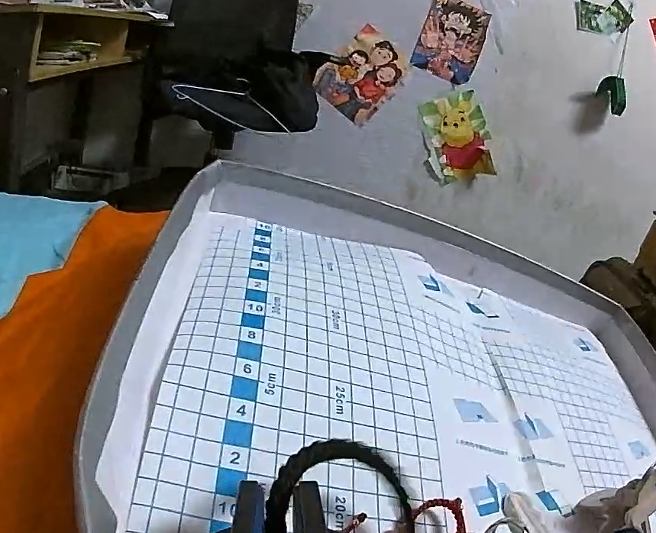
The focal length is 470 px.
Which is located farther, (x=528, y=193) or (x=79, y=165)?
(x=528, y=193)

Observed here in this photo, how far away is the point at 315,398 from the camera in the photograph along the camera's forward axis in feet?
0.583

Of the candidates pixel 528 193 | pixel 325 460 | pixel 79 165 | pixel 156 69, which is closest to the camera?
pixel 325 460

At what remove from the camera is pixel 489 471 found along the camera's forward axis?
7.06 inches

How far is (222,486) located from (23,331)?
186 mm

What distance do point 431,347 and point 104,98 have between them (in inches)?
76.56

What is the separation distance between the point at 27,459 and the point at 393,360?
16.2cm

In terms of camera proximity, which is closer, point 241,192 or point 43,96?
point 241,192

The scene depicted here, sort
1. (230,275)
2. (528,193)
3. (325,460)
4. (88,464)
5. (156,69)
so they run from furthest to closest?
(528,193)
(156,69)
(230,275)
(325,460)
(88,464)

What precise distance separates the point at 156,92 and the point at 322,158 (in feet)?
2.630

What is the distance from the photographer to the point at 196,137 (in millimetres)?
1823

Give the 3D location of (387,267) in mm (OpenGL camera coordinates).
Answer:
(36, 0, -289)

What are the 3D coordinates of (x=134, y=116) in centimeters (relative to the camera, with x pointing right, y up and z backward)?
(-77.4, 66.6, -179.4)

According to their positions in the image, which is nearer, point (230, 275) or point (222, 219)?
point (230, 275)

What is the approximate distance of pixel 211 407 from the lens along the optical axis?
0.156m

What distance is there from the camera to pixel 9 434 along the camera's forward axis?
0.142m

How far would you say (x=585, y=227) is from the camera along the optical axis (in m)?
2.142

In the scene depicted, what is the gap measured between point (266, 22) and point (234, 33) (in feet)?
0.476

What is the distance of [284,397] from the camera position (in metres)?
0.172

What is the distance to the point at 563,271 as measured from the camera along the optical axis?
2246mm

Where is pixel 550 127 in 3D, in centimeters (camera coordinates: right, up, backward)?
(100.7, 67.8, -192.2)

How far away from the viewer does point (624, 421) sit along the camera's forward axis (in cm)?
26.1

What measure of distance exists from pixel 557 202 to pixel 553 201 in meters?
0.025
